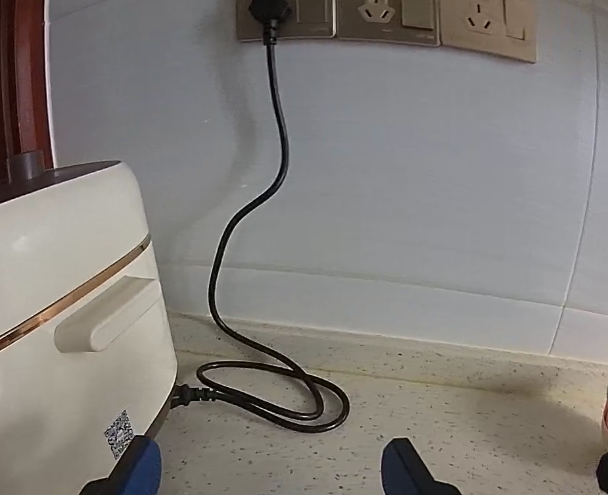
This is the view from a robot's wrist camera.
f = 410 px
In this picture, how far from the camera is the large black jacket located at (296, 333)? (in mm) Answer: I can't spot any large black jacket.
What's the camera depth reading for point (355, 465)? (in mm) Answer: Around 294mm
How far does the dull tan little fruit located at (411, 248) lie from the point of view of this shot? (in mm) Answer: I can't answer that: there isn't a dull tan little fruit in the photo.
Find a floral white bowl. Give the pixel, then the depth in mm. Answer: This image doesn't seem to have a floral white bowl in it.
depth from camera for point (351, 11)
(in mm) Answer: Around 304mm
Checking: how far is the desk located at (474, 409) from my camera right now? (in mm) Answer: Around 356mm
